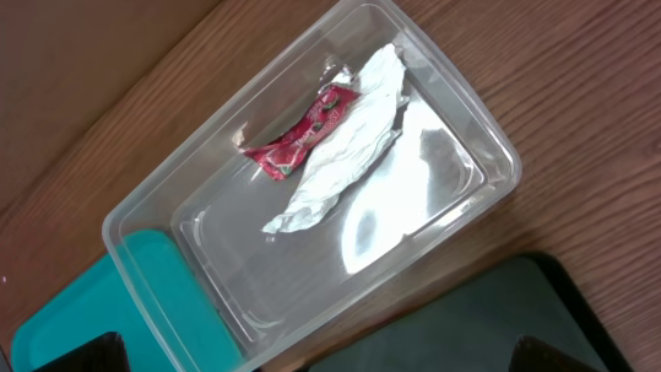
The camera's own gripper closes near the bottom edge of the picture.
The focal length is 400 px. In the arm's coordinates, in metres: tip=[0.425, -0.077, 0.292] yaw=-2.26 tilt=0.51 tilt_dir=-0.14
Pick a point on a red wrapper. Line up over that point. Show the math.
Red wrapper: pixel (280, 156)
Spot straight below the gripper: (405, 245)
Offset right in the image ≈ -0.120 m
Offset up in the image ≈ 0.085 m
Image right, in the arm's axes = (cos(yaw), sin(yaw)) = (cos(-2.26), sin(-2.26)) = (-0.636, -0.772)
Image up, in the arm's axes = (-sin(yaw), cos(yaw)) = (0.772, -0.636)
Move = offset right · image right + offset up · image up = -0.120 · (-0.636, -0.772) + 0.085 · (0.772, -0.636) = (0.142, 0.039) m
Target = tip + move = (0.425, -0.077) + (0.142, 0.039) = (0.567, -0.038) m
Distance to move = √(0.142² + 0.039²) = 0.147 m
Lined up already (within 0.02 m)? 0.147 ≥ 0.02, so no
